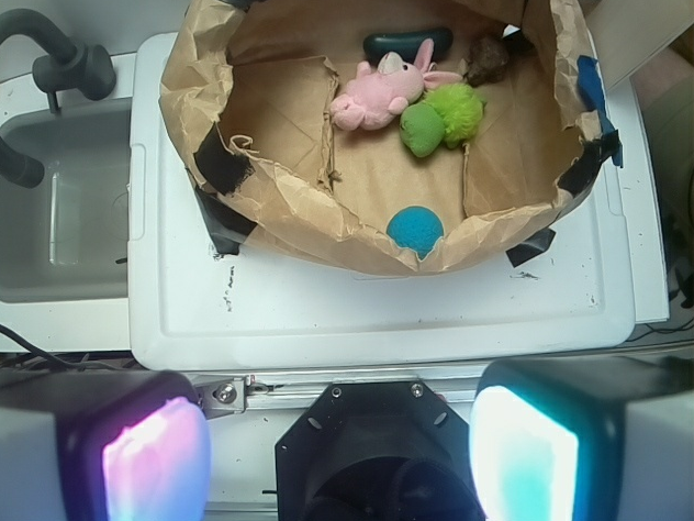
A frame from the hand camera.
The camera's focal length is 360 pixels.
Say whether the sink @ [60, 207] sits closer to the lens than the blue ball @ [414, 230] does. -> no
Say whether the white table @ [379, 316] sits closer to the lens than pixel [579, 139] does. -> no
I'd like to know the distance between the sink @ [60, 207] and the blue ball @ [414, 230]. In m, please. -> Looks like 0.388 meters.
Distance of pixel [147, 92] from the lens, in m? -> About 0.306 meters from the camera.
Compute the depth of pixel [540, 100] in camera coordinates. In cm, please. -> 28.6 centimeters, roughly.
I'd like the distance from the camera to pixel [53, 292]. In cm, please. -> Roughly 30.3 centimeters from the viewpoint.
